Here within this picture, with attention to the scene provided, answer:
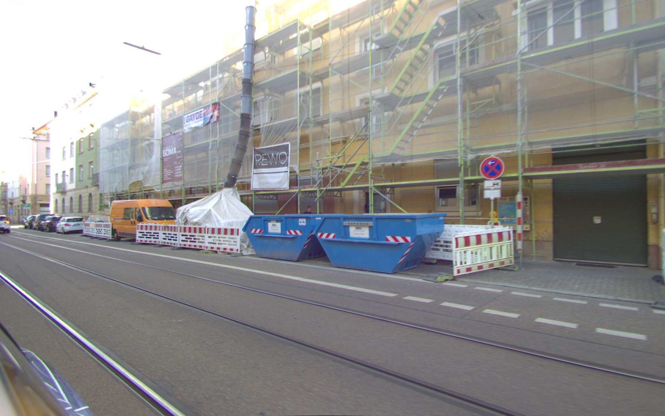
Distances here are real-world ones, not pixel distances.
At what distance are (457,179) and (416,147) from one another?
2991 millimetres

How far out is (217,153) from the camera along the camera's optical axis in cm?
2196

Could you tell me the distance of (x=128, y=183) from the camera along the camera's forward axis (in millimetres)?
26740

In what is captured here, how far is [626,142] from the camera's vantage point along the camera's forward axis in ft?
30.0

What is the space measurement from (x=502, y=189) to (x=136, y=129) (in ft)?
100

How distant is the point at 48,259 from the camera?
1192 centimetres

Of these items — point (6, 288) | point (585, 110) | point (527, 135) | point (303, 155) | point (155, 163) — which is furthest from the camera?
point (155, 163)

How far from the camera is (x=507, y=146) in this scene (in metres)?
10.7

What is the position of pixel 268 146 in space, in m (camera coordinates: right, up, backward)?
(-2.92, 2.93, -17.27)

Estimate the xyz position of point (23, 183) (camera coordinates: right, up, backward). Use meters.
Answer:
(-55.91, 4.20, -63.65)

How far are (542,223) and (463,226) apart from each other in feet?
8.37

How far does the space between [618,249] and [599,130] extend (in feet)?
10.4

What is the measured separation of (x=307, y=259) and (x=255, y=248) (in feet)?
12.1

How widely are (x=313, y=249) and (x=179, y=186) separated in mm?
15909

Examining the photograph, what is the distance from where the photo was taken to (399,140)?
533 inches

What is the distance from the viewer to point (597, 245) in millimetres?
9578

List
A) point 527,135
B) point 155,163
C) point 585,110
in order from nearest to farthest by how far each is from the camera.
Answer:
point 585,110, point 527,135, point 155,163

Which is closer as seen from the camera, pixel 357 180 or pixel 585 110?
pixel 585 110

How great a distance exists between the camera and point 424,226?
8.65 metres

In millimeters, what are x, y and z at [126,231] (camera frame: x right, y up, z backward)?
(-11481, -1344, -19713)

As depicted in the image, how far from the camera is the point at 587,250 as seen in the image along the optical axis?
9.72m

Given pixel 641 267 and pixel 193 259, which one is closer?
pixel 641 267

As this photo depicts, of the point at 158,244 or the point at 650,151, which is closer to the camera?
the point at 650,151
